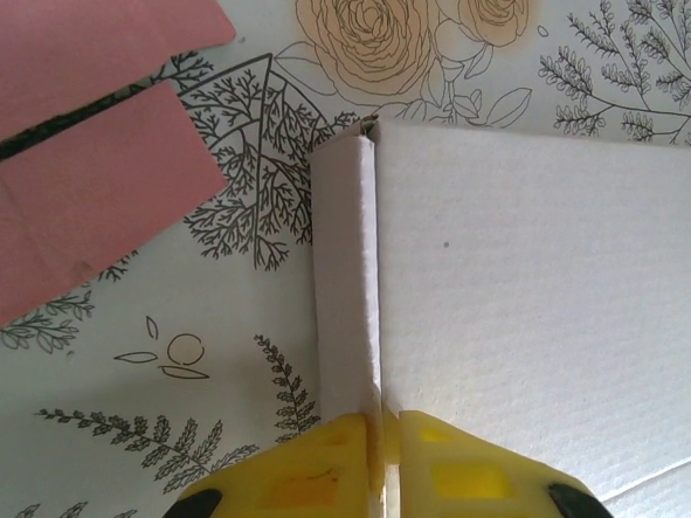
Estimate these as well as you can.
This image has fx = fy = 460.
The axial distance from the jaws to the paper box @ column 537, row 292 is 3.1cm.
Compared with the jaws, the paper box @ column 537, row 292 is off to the right.
